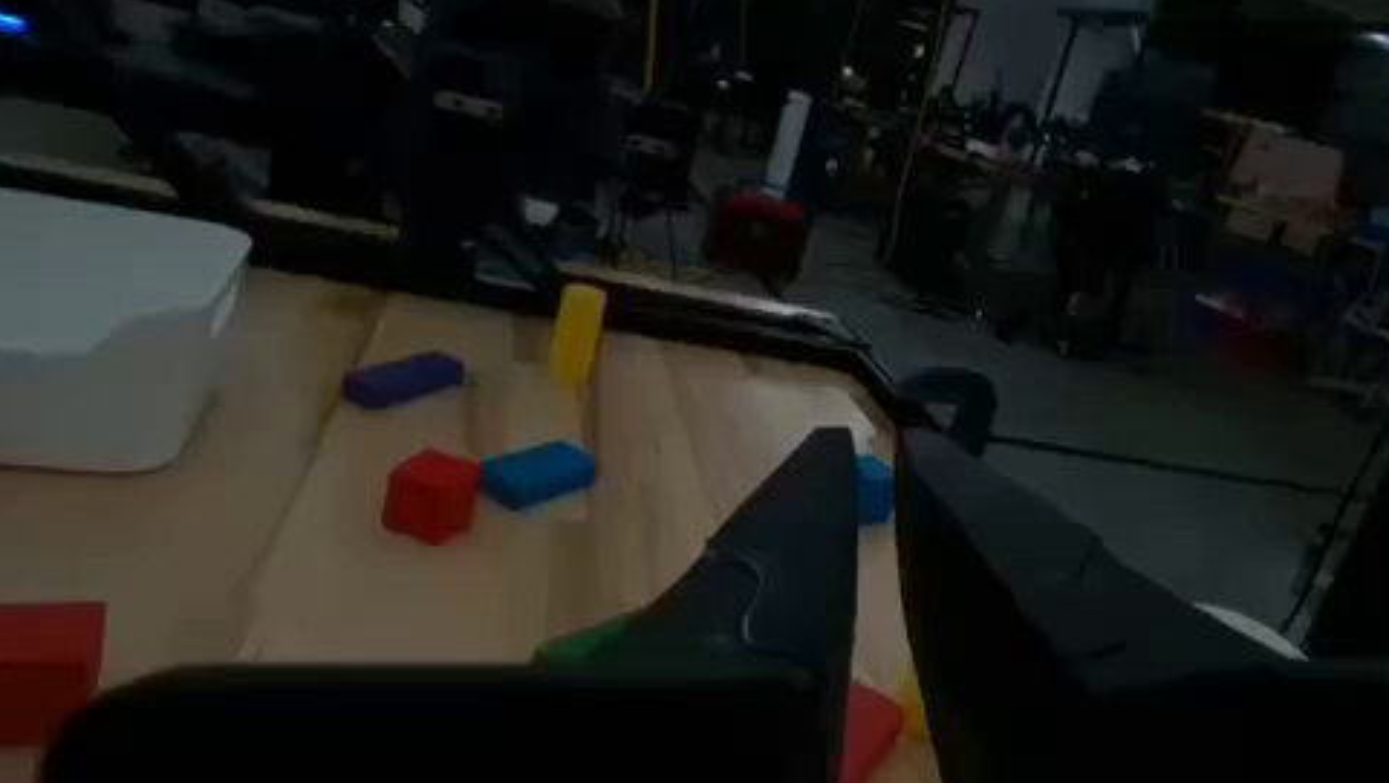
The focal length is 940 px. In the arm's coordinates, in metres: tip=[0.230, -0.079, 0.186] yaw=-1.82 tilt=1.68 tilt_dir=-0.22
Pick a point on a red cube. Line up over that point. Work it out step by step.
Red cube: at (24, 677)
Where the gripper would land: below the picture
Gap right in the picture ≈ -0.189 m
Gap up in the picture ≈ 0.129 m
Picture right, in the arm's axes = (cos(yaw), sin(yaw)) = (cos(-1.82), sin(-1.82)) = (-0.247, -0.969)
Picture up, in the arm's axes = (-sin(yaw), cos(yaw)) = (0.969, -0.247)
Move = gap right × picture right + gap up × picture up = -0.189 × (-0.247, -0.969) + 0.129 × (0.969, -0.247) = (0.172, 0.151) m
Goal = tip + move = (0.230, -0.079) + (0.172, 0.151) = (0.402, 0.072) m
Distance to move = √(0.172² + 0.151²) = 0.229 m
Lined up before the move (within 0.02 m)? 0.229 ≥ 0.02, so no
